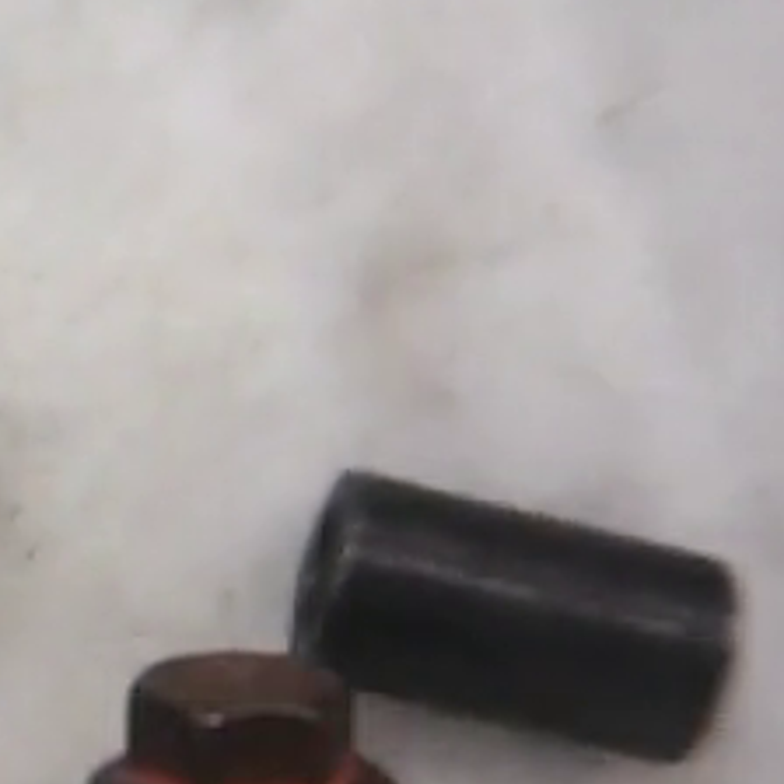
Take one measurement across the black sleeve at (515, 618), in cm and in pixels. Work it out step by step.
Physical span ~ 1.7 cm
Edge pixels: (490, 724), (541, 516)
Span in pixels = sqrt((541 - 490)**2 + (724 - 516)**2) = 214 px
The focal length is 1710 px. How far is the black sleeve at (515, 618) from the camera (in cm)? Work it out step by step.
Distance = focal length * physical span / span in pixels = 1710 * 1.7 / 214 = 13.6 cm
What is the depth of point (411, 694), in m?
0.14
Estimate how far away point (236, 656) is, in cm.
11.7
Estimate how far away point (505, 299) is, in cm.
14.9
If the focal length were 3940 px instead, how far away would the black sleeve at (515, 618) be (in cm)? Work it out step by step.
Distance = focal length * physical span / span in pixels = 3940 * 1.7 / 214 = 31.3 cm
